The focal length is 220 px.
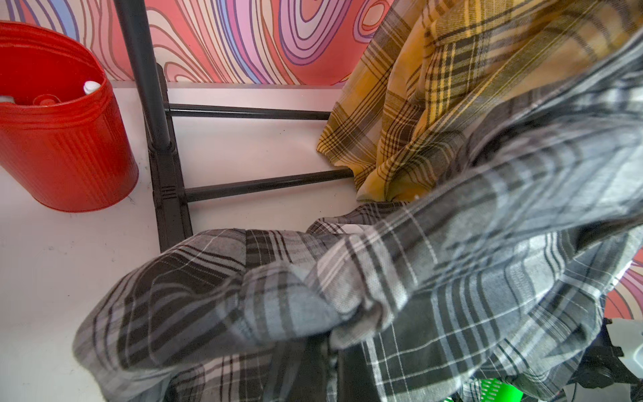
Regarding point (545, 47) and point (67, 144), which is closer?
point (545, 47)

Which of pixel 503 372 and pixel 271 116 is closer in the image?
pixel 503 372

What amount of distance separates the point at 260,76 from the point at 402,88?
36.9 centimetres

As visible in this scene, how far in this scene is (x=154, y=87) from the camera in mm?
250

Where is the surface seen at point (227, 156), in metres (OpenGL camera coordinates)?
(-0.171, 0.071, -0.404)

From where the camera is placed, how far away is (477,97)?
0.213 meters

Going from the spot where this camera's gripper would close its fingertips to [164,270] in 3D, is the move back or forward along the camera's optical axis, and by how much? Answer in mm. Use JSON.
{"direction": "forward", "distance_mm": 21}

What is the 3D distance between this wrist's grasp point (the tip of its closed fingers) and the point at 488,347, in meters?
0.097

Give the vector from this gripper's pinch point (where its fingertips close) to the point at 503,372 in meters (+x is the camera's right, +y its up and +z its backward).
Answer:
(0.162, -0.096, -0.105)

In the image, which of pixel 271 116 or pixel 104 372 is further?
pixel 271 116

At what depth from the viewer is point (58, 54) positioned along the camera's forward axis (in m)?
0.225

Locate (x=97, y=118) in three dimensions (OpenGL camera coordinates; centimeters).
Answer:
(-21.5, 7.2, -21.5)

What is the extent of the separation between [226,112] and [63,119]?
24.4 centimetres

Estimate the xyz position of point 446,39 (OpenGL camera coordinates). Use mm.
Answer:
(111, 134, -202)

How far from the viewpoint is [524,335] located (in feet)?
0.633

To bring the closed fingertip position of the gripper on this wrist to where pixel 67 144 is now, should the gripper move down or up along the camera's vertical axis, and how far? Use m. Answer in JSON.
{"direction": "up", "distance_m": 0.097}

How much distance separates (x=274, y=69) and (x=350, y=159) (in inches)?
11.44

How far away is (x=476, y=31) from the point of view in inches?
7.54

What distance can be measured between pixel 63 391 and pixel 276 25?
60.1 cm

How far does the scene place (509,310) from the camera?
0.125 metres

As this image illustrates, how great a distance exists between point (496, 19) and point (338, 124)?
1.194ft

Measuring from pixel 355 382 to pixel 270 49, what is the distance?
60.1cm

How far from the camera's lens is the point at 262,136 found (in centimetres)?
46.0

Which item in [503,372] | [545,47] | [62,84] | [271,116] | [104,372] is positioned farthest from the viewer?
[271,116]

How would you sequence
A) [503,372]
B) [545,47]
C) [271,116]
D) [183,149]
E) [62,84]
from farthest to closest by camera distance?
[271,116] → [183,149] → [62,84] → [503,372] → [545,47]

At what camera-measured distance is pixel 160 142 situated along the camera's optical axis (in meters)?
0.310

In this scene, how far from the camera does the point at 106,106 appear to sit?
0.224 metres
